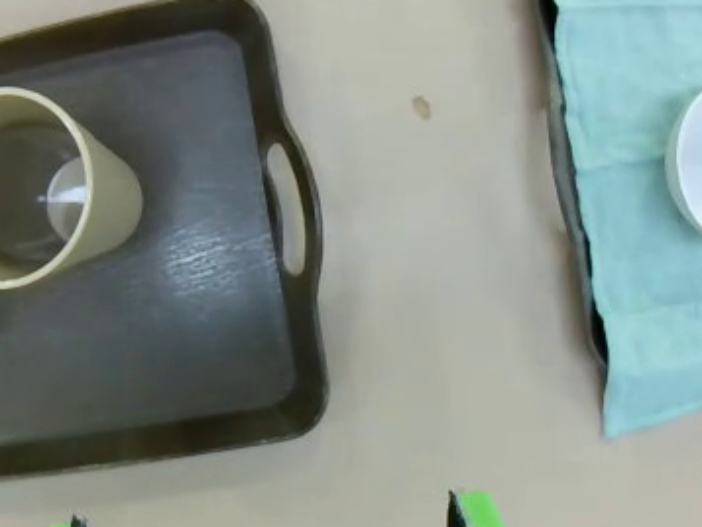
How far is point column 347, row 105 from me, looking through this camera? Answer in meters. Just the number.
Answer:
0.458
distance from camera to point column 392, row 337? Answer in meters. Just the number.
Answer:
0.469
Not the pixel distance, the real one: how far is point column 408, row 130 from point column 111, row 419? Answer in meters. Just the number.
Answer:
0.276
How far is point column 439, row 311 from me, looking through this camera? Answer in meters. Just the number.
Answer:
0.470
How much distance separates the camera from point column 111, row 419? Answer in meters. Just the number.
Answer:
0.454
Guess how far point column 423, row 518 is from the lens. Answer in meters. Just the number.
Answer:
0.478
